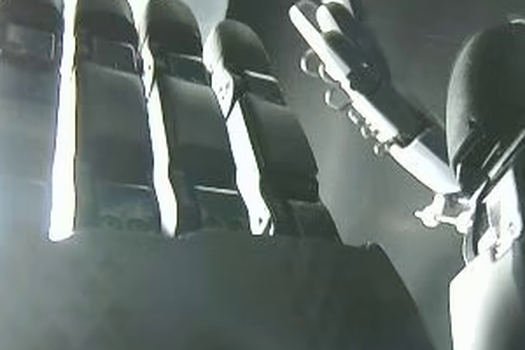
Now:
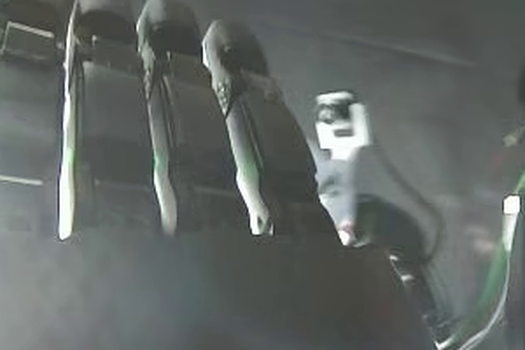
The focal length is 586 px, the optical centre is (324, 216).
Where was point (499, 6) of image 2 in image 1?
out of view
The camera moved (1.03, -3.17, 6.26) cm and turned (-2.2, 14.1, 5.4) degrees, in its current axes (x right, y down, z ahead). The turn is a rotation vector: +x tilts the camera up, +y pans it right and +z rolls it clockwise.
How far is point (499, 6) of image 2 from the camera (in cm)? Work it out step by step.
Match in image 1: out of view, so can't triangulate
Depth by eye ≈ 85.4 cm
